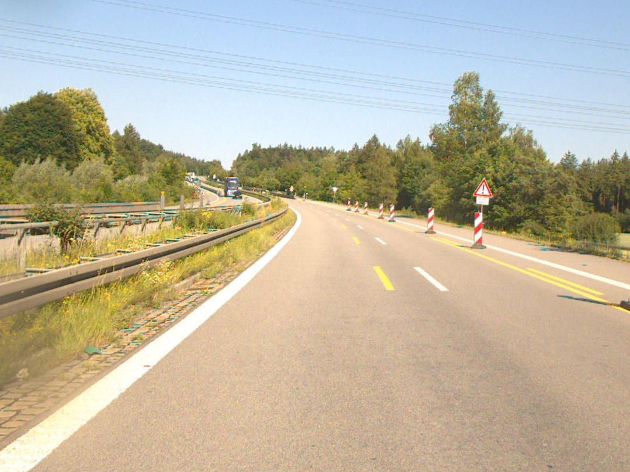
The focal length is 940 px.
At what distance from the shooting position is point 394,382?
25.9 ft

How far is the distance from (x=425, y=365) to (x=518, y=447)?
2.86 m

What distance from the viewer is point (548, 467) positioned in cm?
529

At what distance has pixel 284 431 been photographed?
20.3ft

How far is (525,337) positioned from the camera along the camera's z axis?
10.4 m

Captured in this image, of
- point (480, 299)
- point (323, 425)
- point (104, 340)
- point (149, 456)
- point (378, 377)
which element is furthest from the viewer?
point (480, 299)

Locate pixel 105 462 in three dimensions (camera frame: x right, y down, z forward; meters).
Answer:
(-1.21, 1.25, 5.55)

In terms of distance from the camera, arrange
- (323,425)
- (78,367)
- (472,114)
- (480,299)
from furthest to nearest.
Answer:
(472,114), (480,299), (78,367), (323,425)

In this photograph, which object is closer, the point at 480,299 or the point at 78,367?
the point at 78,367

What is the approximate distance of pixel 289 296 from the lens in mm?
14812

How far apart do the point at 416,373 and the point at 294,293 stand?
706 cm

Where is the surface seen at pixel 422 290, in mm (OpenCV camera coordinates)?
(1797, 881, 15701)

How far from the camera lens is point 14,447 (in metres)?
6.03

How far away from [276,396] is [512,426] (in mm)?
1868

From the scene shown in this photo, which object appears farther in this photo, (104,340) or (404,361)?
(104,340)

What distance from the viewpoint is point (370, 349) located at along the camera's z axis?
9608 millimetres

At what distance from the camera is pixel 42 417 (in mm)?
6557

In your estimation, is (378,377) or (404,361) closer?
(378,377)

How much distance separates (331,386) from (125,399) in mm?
1682

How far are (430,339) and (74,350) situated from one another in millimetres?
3734

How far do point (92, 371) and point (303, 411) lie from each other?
2389 mm

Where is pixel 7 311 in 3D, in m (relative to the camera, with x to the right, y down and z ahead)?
(-2.65, 0.62, 8.27)

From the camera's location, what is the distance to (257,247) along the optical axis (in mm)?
28422
